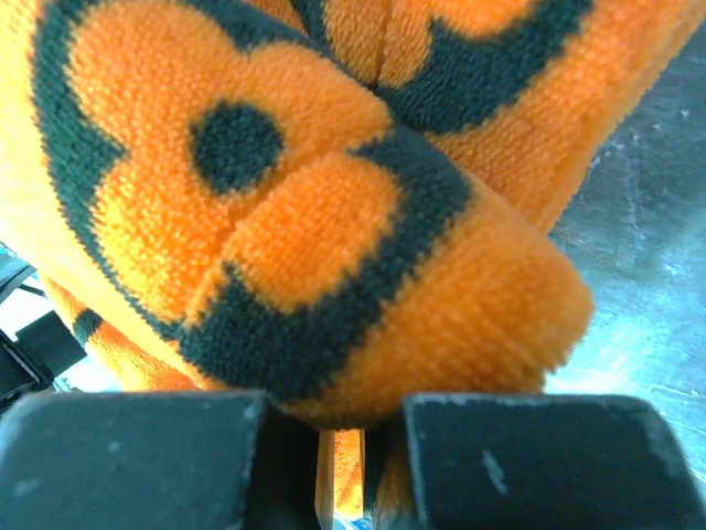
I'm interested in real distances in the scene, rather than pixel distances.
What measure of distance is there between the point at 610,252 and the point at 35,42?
0.121 metres

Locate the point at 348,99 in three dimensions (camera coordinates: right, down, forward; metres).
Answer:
(-0.001, -0.025, 0.065)

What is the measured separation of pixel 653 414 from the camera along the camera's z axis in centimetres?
3.4

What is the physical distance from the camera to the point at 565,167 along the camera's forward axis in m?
0.068

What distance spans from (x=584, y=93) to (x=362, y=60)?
36 mm

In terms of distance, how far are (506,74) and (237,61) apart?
0.041m

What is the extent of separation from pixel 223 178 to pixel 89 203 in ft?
0.079

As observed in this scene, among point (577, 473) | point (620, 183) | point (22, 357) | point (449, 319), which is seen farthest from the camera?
point (22, 357)

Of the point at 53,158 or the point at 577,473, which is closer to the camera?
the point at 577,473

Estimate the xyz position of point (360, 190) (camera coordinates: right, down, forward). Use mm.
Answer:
(1, -11, 61)

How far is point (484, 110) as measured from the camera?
0.067 metres

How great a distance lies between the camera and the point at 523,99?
0.214ft

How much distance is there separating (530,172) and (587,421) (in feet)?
0.149

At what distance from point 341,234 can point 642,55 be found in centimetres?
4.9

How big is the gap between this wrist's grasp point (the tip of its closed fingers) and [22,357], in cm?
43.7

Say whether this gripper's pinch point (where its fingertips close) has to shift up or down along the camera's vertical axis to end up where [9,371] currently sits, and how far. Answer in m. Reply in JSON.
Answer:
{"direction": "down", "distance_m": 0.084}

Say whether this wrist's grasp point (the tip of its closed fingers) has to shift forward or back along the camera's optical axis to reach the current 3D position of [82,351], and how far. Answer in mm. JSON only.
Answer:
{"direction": "forward", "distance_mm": 307}

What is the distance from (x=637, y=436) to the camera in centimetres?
3.2

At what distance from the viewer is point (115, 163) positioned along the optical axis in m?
0.066

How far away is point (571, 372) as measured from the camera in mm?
131

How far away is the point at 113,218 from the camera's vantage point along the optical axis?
0.220ft

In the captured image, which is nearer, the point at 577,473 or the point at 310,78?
the point at 577,473

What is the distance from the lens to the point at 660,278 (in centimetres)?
10.0

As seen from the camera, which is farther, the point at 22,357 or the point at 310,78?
the point at 22,357

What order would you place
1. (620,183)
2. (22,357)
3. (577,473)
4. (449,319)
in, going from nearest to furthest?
(577,473)
(449,319)
(620,183)
(22,357)

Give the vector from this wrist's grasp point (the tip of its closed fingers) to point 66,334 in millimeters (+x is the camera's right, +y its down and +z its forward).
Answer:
(-301, 55, 301)

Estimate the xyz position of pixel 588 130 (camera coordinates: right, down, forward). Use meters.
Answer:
(0.036, -0.021, 0.065)
